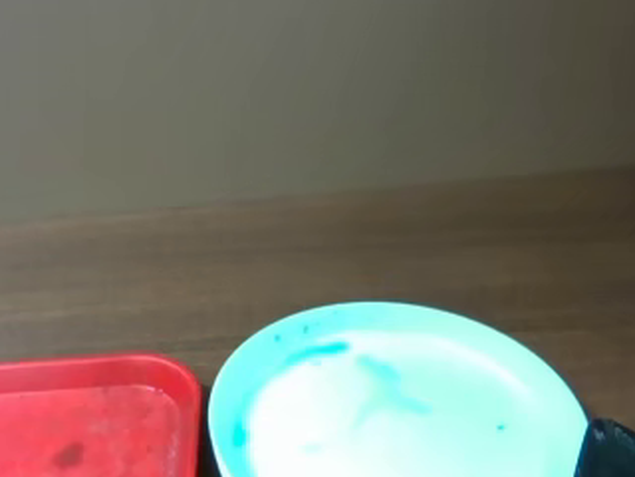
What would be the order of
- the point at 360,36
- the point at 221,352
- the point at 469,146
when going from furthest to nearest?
the point at 469,146, the point at 360,36, the point at 221,352

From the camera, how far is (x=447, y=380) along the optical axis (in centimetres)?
36.9

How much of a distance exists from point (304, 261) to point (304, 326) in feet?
0.423

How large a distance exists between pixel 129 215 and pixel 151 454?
313 mm

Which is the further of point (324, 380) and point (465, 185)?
point (465, 185)

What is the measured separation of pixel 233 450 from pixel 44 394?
13.9 centimetres

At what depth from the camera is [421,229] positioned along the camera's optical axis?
21.63 inches

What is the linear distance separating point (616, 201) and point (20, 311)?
0.500 metres

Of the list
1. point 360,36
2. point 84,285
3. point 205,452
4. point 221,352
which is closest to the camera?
point 205,452

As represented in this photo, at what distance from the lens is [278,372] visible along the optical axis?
366 mm

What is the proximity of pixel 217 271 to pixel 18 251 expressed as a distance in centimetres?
19.0

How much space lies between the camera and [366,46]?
56.1 centimetres

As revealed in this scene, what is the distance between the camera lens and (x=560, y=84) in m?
0.600

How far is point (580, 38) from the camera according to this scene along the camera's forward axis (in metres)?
0.582

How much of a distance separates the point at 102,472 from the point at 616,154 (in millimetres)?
545

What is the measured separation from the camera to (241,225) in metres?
0.574

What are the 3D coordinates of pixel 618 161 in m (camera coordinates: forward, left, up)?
(0.645, -0.291, 0.075)

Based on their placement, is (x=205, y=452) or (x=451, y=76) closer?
(x=205, y=452)

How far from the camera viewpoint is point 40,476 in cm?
32.5

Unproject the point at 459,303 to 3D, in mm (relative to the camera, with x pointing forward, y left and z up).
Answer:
(451, -96, -44)

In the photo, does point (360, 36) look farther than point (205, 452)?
Yes

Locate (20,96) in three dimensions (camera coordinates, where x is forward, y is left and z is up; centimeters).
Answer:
(54.3, 26.1, 12.5)

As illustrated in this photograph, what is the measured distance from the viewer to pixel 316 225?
22.31 inches
